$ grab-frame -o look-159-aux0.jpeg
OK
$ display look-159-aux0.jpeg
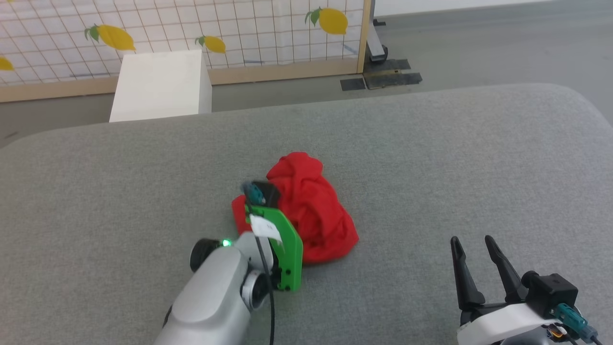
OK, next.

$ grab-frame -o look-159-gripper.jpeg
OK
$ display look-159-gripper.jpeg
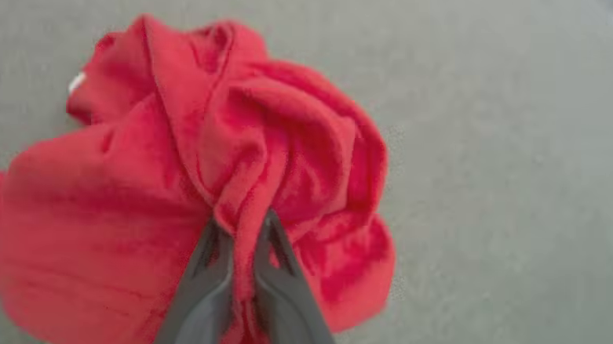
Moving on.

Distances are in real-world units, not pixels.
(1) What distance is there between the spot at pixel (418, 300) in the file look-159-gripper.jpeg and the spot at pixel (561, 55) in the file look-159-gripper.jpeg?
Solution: approx 0.30 m
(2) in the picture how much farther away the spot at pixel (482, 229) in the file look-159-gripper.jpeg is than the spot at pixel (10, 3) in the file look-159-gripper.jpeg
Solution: Estimated 0.08 m.
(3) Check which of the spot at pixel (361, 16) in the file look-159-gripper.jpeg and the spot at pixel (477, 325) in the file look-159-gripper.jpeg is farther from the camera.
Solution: My answer is the spot at pixel (361, 16) in the file look-159-gripper.jpeg.
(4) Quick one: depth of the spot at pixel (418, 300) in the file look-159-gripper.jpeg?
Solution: Looks like 0.22 m.
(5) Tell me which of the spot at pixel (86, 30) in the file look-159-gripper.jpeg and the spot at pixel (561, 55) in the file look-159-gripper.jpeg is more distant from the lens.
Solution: the spot at pixel (561, 55) in the file look-159-gripper.jpeg
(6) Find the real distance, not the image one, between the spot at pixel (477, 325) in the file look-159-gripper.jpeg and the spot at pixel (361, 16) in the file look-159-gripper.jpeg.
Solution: It comes to 0.22 m.
